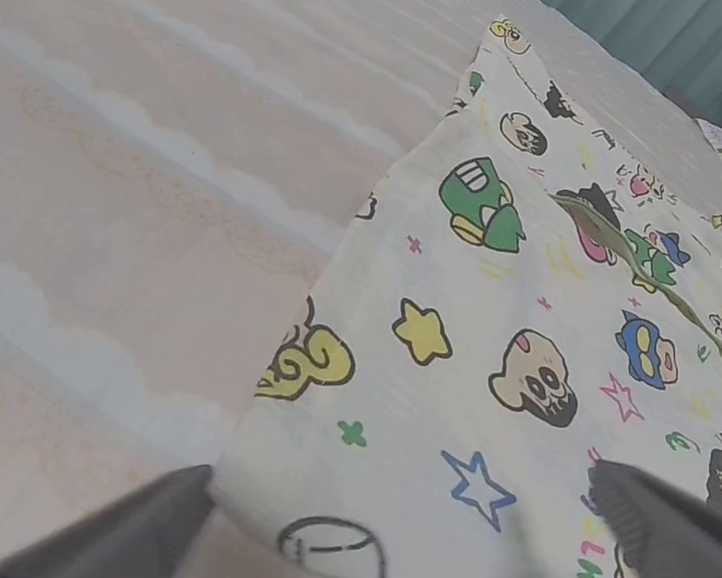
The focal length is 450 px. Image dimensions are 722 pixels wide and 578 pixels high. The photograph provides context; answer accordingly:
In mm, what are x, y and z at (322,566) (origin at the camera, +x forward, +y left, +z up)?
(95, 10, -64)

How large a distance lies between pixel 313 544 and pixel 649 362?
0.185 meters

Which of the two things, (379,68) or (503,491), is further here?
(379,68)

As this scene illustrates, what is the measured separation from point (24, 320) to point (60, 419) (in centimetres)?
2.6

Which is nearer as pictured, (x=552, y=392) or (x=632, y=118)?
(x=552, y=392)

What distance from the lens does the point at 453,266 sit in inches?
6.74

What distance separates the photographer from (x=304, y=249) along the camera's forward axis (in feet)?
0.477

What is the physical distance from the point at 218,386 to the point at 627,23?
175.6 cm

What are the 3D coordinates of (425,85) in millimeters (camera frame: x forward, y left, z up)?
(272, -41, 133)

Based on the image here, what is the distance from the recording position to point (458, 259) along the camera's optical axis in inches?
6.88

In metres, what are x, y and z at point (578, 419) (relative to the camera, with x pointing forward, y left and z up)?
(0.153, -0.080, -0.050)

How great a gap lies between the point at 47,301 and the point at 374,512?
9.6 cm

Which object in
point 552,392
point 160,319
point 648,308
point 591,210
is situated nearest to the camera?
point 160,319

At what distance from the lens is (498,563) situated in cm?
11.1

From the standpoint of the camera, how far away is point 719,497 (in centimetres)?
16.2

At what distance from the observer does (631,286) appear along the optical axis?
232 mm

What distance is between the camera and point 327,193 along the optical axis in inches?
6.59

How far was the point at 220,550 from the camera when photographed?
0.088m

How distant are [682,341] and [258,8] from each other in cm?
32.7

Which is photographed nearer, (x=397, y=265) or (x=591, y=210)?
(x=397, y=265)

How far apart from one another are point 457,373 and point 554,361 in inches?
1.98

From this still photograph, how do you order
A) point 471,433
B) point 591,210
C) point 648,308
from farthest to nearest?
point 591,210
point 648,308
point 471,433

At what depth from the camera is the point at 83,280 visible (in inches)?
4.19
